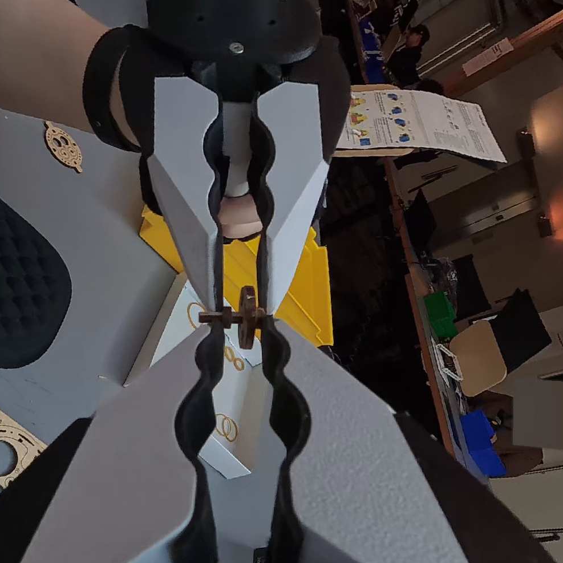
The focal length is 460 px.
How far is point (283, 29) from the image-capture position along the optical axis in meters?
0.213

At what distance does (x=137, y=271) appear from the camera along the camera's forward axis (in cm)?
49.7

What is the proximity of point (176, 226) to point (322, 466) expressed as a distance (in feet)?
0.355

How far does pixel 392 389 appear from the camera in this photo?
2.437 m

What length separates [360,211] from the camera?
137.84 inches

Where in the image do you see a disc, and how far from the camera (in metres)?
[247, 319], 0.146 metres

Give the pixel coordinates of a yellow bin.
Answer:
(301, 284)

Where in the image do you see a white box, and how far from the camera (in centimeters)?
[236,409], 54.6 centimeters

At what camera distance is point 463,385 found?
2.225m

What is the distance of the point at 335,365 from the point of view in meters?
0.111

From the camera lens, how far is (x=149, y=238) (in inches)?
20.65

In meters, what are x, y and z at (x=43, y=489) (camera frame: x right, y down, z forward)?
(-0.041, 0.035, 0.070)

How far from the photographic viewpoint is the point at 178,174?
0.552 ft

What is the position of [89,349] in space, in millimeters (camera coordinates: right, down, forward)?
(-171, 62, 391)
